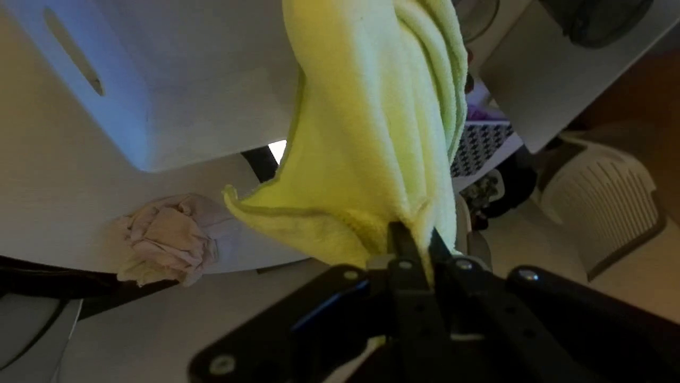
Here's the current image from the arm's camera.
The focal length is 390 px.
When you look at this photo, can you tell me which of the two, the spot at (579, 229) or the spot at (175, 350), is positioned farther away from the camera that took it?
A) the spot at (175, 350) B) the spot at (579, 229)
A

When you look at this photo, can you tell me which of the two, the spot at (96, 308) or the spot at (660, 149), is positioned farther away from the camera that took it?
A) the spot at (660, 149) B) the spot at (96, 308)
B

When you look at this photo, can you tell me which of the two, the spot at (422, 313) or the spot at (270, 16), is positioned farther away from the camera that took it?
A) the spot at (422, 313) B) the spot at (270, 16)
B

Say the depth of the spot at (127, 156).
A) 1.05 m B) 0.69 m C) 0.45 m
C

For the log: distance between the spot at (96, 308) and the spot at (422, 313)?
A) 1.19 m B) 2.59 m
B

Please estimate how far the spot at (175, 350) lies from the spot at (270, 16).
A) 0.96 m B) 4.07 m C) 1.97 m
C

